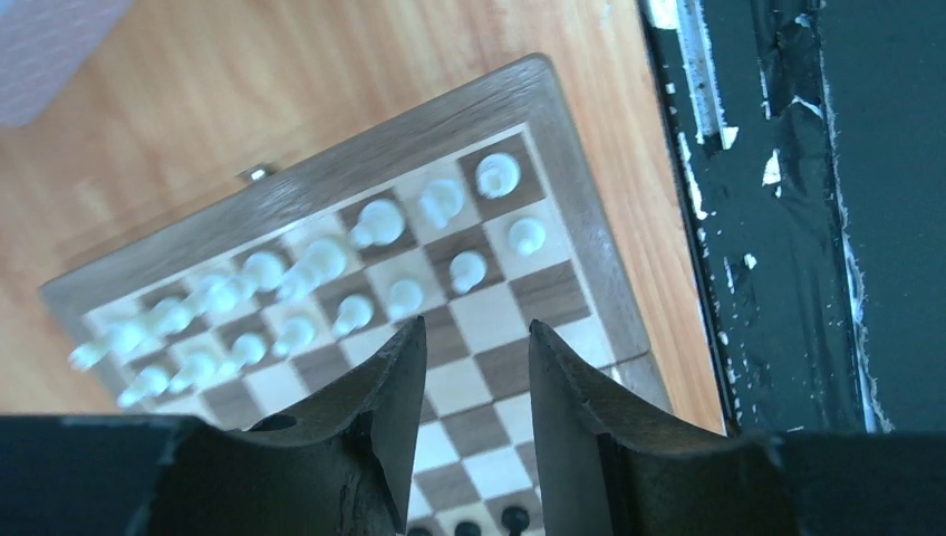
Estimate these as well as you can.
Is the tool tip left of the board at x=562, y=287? Yes.
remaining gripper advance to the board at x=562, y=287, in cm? 5.5
